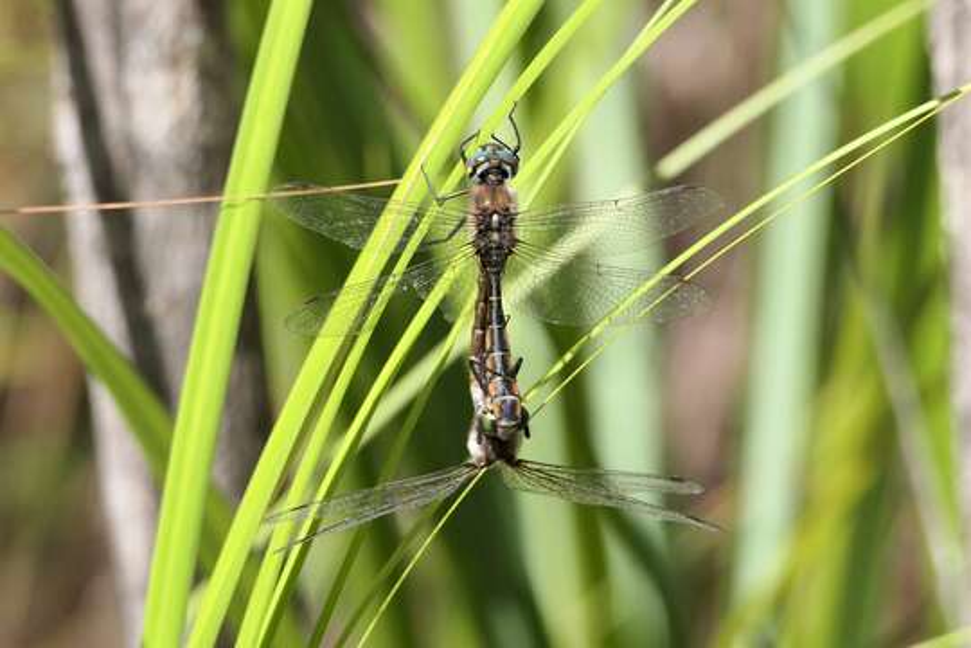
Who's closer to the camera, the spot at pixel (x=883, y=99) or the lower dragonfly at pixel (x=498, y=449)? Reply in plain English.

Looking at the spot at pixel (x=883, y=99) and the lower dragonfly at pixel (x=498, y=449), what sits nearer the lens is the lower dragonfly at pixel (x=498, y=449).

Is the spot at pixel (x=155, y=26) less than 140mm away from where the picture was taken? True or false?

False

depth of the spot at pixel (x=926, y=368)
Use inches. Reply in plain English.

The spot at pixel (x=926, y=368) has a depth from the camera of 13.1in.

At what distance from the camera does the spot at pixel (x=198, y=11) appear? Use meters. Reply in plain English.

The spot at pixel (x=198, y=11) sits 0.276m from the camera.

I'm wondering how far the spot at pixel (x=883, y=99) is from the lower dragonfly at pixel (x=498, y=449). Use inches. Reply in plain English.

The spot at pixel (x=883, y=99) lies at a distance from the lower dragonfly at pixel (x=498, y=449) of about 4.0in.

